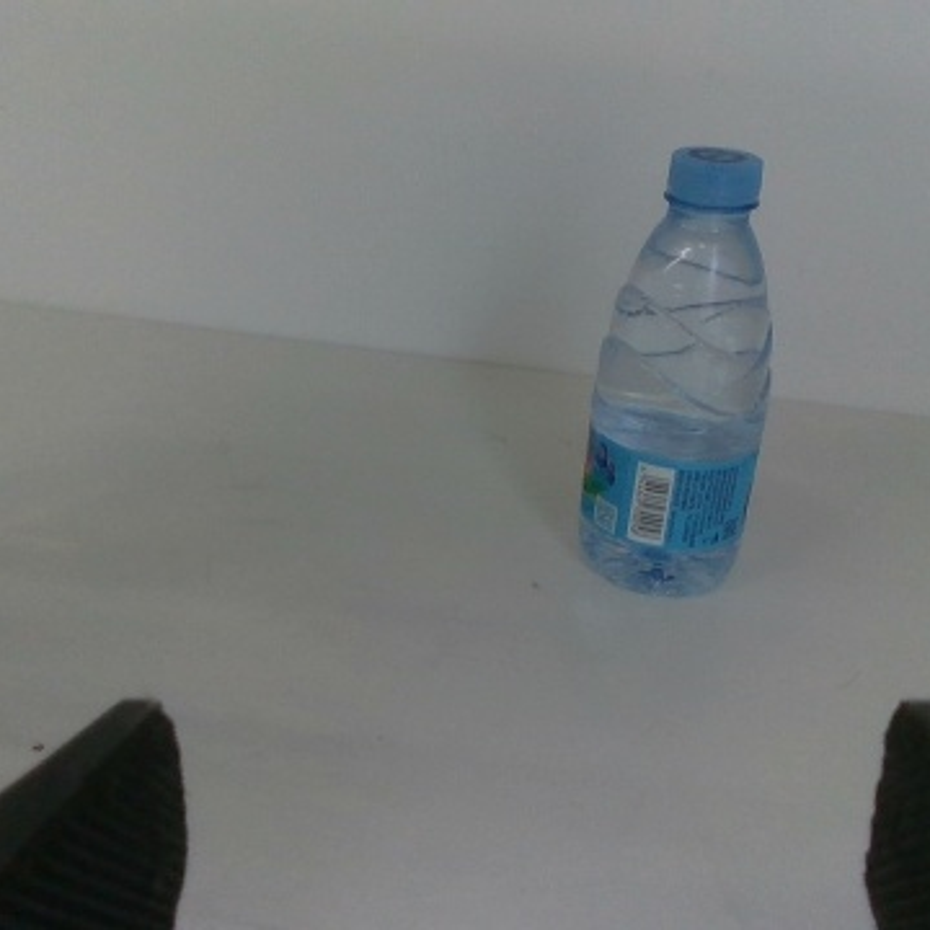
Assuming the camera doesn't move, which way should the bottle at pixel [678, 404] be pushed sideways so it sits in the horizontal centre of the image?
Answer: left
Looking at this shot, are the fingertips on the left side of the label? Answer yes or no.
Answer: yes
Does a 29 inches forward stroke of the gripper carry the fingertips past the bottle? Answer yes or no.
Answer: yes
